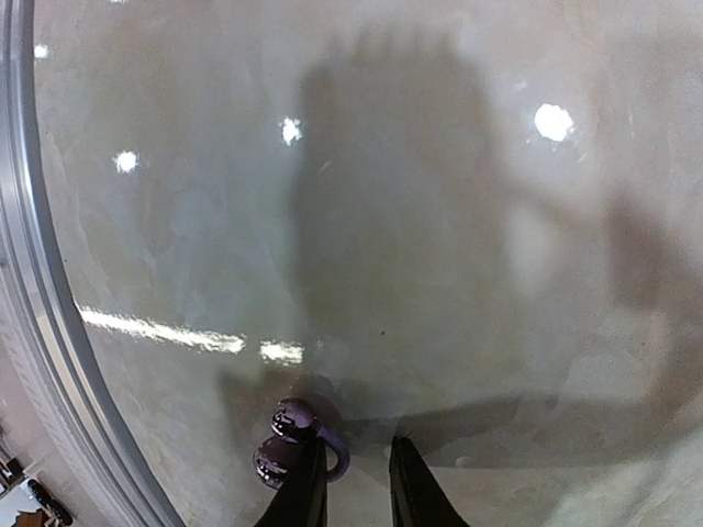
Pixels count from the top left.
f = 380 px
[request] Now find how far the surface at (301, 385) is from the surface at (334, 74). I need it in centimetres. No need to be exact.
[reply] About 8 cm.
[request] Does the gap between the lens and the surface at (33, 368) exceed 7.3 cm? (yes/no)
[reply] Yes
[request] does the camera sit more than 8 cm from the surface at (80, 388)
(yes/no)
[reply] Yes
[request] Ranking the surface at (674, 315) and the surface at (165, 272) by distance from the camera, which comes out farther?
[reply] The surface at (165, 272), it's more distant.
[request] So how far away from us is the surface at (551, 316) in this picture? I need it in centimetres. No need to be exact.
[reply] 7 cm, roughly.
